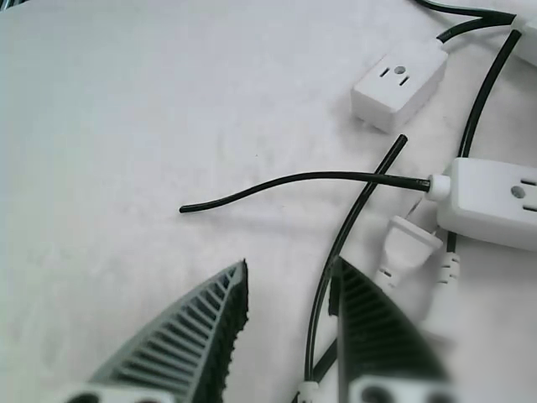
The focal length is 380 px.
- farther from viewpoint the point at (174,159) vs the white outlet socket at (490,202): the point at (174,159)
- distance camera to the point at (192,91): 28.8cm
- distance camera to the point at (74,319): 23.0cm
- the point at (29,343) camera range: 23.2cm
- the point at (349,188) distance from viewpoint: 21.5cm
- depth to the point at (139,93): 30.7cm
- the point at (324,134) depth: 23.4cm
